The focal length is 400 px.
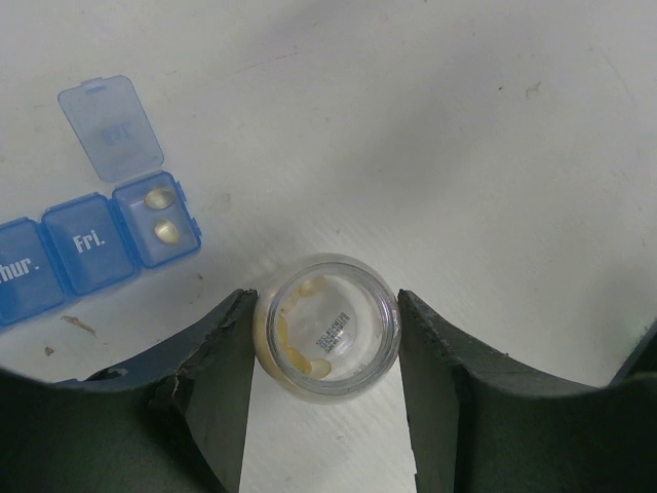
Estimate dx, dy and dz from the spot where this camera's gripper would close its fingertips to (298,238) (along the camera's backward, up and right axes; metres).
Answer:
(-0.062, 0.024, -0.016)

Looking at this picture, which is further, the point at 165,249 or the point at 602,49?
the point at 602,49

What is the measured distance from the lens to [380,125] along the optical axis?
230 mm

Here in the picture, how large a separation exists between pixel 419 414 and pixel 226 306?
6.4 centimetres

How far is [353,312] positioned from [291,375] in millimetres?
26

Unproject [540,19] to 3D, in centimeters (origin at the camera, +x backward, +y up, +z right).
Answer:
(-26.6, 15.5, 14.1)

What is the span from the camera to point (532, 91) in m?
0.258

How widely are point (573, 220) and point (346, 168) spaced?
15.2 cm

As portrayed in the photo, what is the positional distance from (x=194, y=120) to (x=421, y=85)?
132mm

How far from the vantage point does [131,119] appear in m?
0.166

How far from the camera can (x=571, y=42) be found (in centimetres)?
27.0

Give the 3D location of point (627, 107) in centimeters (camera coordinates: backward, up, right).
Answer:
(-27.6, 9.9, 20.7)

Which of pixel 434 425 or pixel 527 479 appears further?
pixel 434 425

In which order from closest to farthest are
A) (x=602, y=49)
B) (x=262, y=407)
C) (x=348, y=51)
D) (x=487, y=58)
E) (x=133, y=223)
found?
(x=133, y=223) → (x=262, y=407) → (x=348, y=51) → (x=487, y=58) → (x=602, y=49)

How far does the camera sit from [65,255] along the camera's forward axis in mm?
165

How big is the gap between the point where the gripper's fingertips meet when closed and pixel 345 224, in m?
0.077

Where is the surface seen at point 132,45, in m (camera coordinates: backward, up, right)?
(-0.202, 0.104, -0.099)

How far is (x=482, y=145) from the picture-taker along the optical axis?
9.64 inches

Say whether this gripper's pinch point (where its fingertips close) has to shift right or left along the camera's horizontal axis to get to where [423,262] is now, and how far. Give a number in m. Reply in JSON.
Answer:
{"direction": "right", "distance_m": 0.053}

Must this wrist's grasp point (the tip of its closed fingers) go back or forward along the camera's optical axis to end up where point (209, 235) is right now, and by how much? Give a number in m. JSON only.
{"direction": "forward", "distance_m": 0.052}

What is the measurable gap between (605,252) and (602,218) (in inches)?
0.88

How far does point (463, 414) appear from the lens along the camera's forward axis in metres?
0.072

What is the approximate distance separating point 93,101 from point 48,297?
0.081 m

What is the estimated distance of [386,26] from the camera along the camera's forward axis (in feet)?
0.779

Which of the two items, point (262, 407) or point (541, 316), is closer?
point (262, 407)

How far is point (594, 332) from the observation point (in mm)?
250

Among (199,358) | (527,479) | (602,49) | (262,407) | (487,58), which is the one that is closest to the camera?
(527,479)
